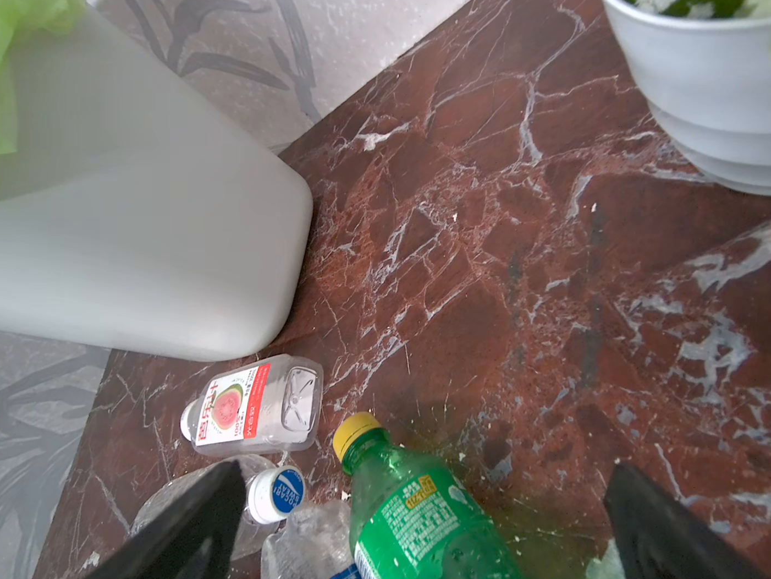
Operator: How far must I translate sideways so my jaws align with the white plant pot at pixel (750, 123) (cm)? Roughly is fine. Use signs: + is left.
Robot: -11
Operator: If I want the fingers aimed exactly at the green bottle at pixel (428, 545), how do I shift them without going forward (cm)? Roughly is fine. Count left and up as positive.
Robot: 0, -8
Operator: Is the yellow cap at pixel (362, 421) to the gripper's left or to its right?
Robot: left
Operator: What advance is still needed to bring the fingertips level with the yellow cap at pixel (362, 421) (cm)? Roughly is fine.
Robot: 10
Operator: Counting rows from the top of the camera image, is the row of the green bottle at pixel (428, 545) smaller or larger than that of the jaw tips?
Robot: larger
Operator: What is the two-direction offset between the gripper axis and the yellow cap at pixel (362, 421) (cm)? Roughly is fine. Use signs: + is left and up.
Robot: 3, -9
